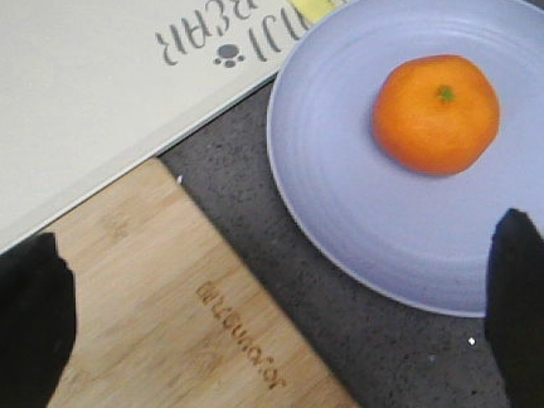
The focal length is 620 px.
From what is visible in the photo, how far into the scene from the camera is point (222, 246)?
35.8 cm

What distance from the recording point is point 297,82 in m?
0.389

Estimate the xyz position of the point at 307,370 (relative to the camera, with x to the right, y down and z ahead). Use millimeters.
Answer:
(19, 87, 333)

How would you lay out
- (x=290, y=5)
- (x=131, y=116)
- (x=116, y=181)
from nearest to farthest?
1. (x=116, y=181)
2. (x=131, y=116)
3. (x=290, y=5)

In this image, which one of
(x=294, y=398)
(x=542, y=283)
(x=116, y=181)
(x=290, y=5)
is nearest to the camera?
(x=542, y=283)

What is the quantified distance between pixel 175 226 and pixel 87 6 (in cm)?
18.6

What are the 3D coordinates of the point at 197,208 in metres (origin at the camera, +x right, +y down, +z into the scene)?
(-0.044, 0.002, 0.366)

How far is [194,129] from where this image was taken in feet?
1.282

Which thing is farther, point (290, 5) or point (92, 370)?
point (290, 5)

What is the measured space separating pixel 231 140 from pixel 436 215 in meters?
0.137

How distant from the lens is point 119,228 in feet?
1.194

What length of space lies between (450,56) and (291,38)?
11.8cm

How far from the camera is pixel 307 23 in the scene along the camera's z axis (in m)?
0.423

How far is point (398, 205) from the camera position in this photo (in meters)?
0.374

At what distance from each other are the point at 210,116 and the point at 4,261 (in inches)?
12.03

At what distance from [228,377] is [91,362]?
7.3cm

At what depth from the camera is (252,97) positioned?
1.343 ft

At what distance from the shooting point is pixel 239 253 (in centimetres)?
37.2

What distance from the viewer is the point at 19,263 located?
91mm

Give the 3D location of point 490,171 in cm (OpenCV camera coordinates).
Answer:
(13.6, -2.0, 38.0)

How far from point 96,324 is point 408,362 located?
0.172 m

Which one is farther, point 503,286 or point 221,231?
point 221,231

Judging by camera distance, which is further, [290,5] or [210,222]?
[290,5]
